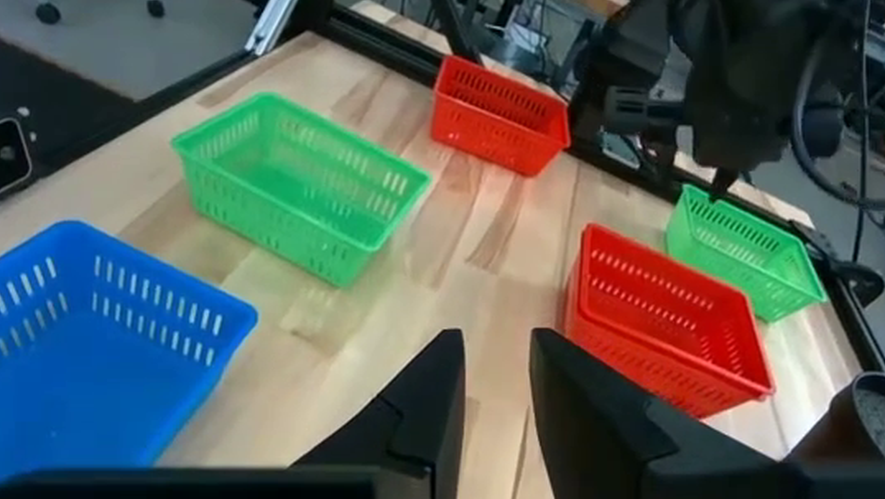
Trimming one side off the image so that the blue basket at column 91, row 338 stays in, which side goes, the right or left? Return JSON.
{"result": "right"}
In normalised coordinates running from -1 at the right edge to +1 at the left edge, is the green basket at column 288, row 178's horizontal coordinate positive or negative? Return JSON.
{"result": "positive"}
